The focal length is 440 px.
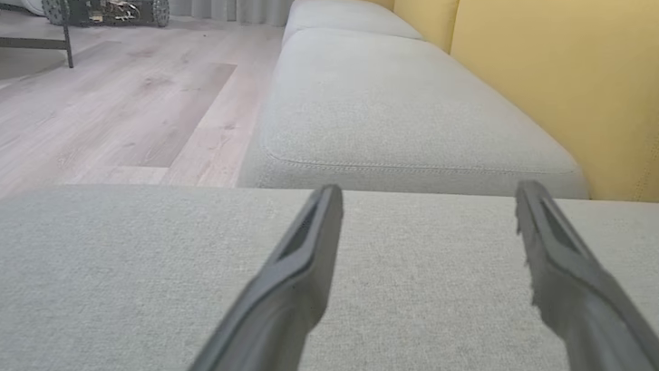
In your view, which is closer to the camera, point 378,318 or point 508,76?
point 378,318

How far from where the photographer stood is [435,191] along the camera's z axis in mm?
648

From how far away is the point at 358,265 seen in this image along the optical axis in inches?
14.19

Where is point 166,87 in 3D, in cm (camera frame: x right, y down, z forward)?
(-65.5, -40.7, 197.4)

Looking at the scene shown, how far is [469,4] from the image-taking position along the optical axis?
1418 millimetres

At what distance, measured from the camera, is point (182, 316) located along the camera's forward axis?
316 millimetres

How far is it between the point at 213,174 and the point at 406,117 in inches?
28.15

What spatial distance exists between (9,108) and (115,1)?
1624 mm

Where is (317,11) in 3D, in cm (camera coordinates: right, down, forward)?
(-5.1, -78.4, 200.7)

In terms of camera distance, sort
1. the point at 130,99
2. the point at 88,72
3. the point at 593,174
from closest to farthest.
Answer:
the point at 593,174 < the point at 130,99 < the point at 88,72

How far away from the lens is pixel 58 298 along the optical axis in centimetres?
33.6

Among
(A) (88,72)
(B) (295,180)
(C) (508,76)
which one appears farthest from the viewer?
(A) (88,72)

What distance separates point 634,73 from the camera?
625 millimetres

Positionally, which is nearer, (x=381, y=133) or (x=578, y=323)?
(x=578, y=323)

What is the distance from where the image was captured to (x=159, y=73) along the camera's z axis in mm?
2135

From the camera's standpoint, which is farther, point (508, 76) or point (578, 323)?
point (508, 76)

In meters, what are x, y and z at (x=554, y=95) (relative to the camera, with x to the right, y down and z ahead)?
(0.471, -0.189, 0.857)

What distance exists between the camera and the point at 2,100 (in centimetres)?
170.7

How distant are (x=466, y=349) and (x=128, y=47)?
263.3cm

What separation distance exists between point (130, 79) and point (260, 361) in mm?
2165

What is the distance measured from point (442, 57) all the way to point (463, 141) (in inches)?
28.17

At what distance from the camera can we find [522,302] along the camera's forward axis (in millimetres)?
317

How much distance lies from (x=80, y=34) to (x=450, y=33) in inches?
83.61
